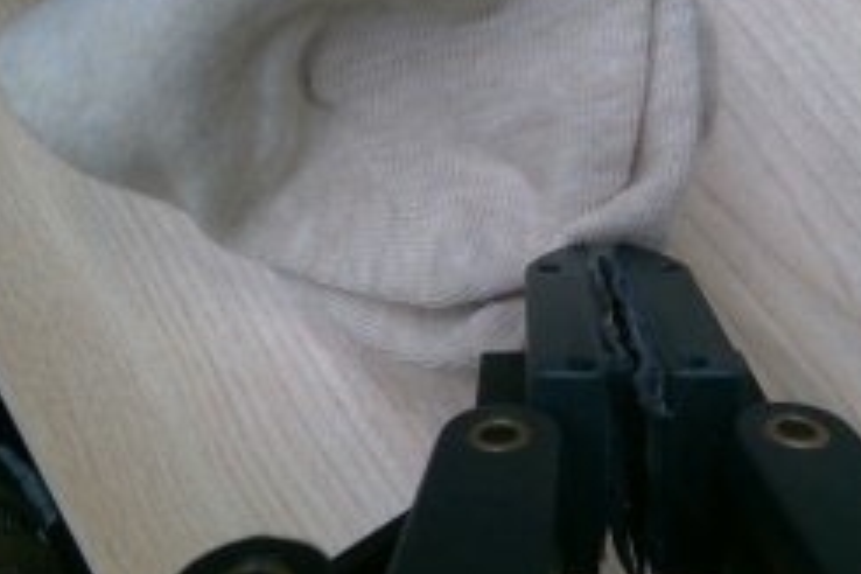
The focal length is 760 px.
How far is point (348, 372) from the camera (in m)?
0.123
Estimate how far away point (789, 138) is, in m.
0.121
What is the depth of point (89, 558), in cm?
12.2
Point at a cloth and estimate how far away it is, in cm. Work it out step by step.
Pixel: (372, 68)
Edges: (12, 99), (701, 99)
Size in the image = 701 − 12 = 689 px
Physical size ≈ 8.1 cm
Depth = focal length × physical size ÷ size in the image = 760 × 8.1 ÷ 689 = 8.9 cm
